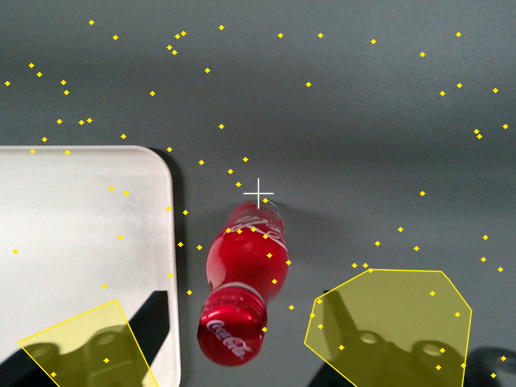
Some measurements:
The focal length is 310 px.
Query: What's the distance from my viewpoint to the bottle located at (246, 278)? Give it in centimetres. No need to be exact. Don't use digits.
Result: fourteen centimetres
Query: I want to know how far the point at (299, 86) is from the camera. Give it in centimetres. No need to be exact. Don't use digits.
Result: twenty-eight centimetres
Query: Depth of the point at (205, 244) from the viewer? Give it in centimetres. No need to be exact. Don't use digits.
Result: thirty centimetres
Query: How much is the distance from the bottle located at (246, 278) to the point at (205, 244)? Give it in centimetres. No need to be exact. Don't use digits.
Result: seventeen centimetres
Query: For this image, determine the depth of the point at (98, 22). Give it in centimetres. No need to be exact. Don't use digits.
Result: twenty-eight centimetres
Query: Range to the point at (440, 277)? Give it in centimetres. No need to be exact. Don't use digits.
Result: thirty centimetres
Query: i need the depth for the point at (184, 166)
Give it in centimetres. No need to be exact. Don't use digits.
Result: twenty-nine centimetres
